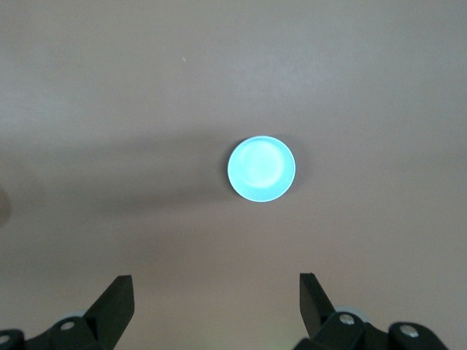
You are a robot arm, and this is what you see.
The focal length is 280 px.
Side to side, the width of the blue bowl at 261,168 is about 127 millimeters.
